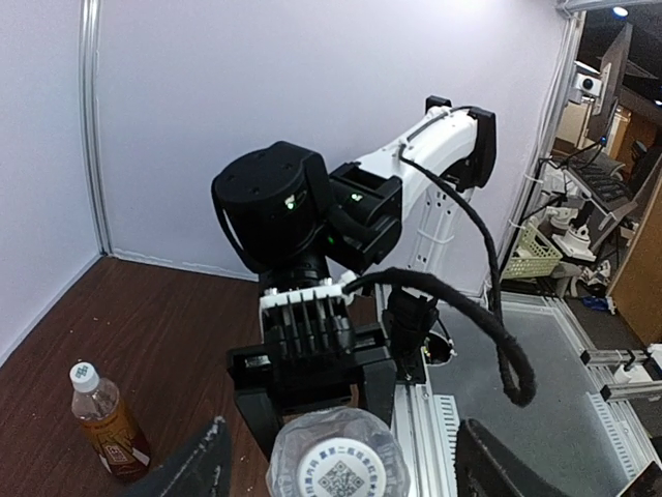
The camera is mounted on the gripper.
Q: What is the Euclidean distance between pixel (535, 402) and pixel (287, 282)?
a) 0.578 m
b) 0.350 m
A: a)
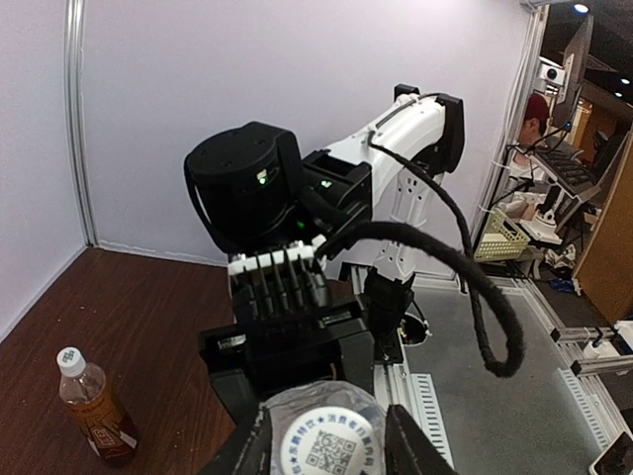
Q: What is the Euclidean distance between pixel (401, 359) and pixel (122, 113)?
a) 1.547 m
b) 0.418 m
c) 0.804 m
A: c)
